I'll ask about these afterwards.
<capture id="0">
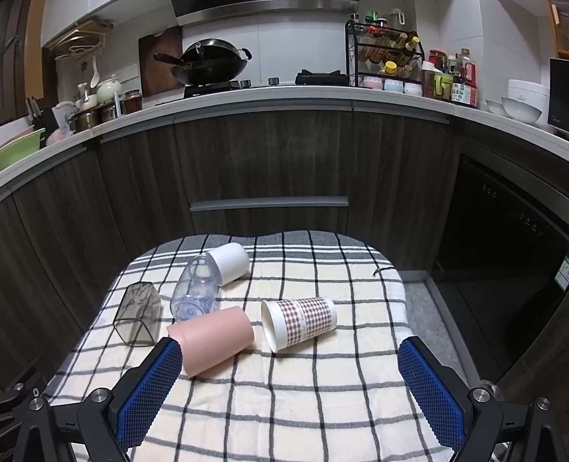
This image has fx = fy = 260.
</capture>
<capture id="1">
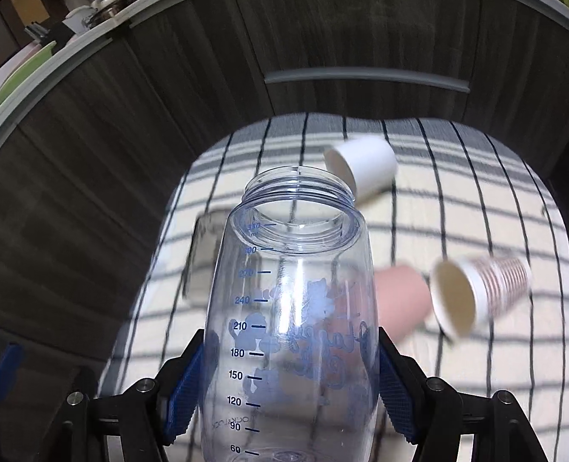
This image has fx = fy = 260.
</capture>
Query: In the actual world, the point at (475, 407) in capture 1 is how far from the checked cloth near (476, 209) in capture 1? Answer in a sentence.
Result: Between the point at (475, 407) in capture 1 and the checked cloth near (476, 209) in capture 1, the distance is 0.274 meters.
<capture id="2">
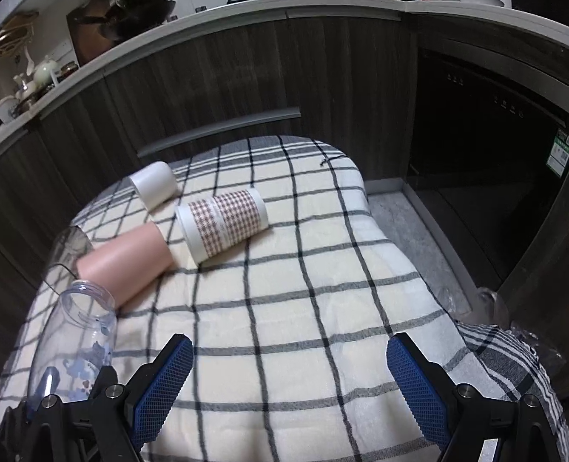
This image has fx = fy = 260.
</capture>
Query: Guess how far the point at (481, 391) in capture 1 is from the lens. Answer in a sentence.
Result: The point at (481, 391) in capture 1 appears at a camera distance of 0.155 meters.
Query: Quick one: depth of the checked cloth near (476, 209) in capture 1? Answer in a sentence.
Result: The range from the camera to the checked cloth near (476, 209) in capture 1 is 0.254 meters.
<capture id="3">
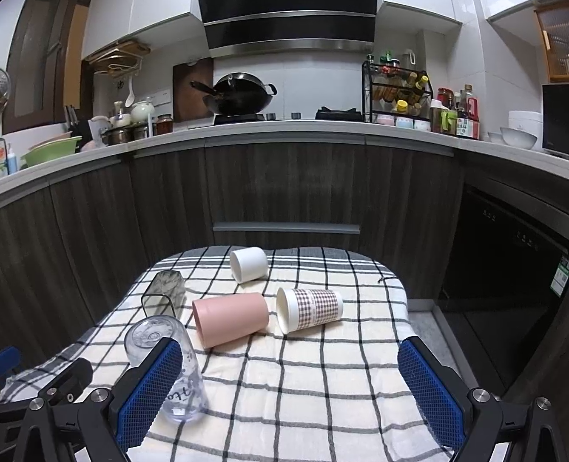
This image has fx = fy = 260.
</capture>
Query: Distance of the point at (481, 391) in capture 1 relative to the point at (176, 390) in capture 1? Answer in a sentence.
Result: distance from the point at (176, 390) in capture 1 to the point at (481, 391) in capture 1 is roughly 0.252 meters
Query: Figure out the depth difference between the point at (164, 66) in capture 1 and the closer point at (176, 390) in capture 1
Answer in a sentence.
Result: Taking the point at (176, 390) in capture 1 as the reference, the point at (164, 66) in capture 1 is farther away by 0.578 meters.
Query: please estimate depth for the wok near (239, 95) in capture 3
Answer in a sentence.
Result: In camera coordinates, the wok near (239, 95) in capture 3 has a depth of 0.997 meters.
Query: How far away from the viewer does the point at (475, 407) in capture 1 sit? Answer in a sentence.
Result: The distance from the camera to the point at (475, 407) in capture 1 is 0.055 meters.
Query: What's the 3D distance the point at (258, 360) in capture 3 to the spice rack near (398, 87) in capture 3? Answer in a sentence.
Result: The vector from the point at (258, 360) in capture 3 to the spice rack near (398, 87) in capture 3 has a length of 1.301 meters.
